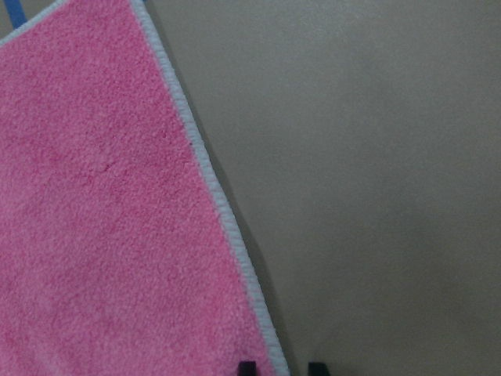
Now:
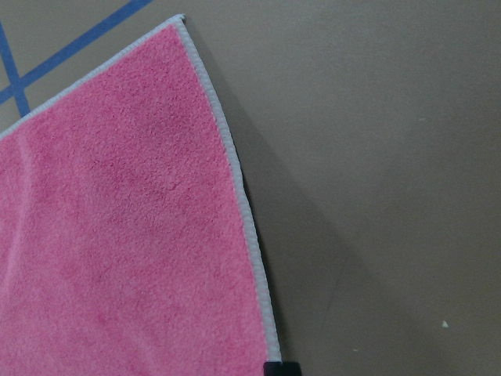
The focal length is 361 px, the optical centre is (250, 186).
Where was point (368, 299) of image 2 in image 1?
out of view
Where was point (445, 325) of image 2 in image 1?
out of view
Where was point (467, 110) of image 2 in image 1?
out of view
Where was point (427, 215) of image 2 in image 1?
out of view
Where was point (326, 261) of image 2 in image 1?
out of view
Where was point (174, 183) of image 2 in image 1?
moved
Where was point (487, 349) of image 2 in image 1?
out of view
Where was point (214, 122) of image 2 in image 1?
moved
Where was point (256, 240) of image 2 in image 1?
moved
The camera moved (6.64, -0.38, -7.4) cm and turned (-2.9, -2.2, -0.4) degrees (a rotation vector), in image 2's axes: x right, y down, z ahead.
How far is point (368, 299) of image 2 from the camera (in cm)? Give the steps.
Same point in image 1: out of view, so can't triangulate
Depth ≈ 20.3 cm
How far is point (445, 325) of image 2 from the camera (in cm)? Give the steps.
Same point in image 1: out of view, so can't triangulate
Depth ≈ 19.1 cm
